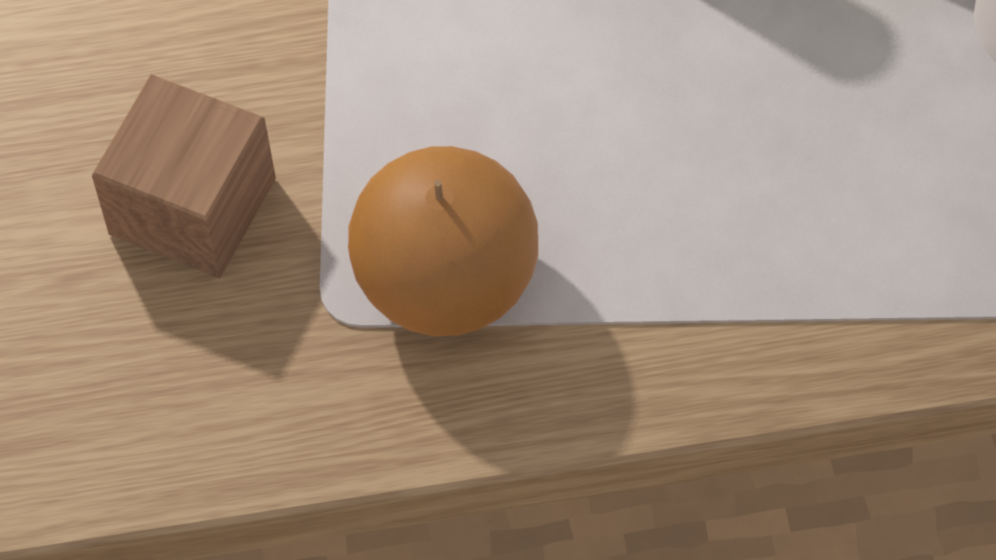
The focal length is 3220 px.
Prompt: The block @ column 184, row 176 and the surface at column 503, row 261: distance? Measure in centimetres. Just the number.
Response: 11.7

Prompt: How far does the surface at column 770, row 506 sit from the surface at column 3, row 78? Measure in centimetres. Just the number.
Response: 71.1

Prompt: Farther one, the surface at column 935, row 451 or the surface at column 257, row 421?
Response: surface at column 935, row 451

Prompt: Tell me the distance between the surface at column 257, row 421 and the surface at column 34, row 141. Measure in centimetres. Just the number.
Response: 14.3

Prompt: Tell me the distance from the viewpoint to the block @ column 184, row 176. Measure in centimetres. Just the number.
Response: 111.7

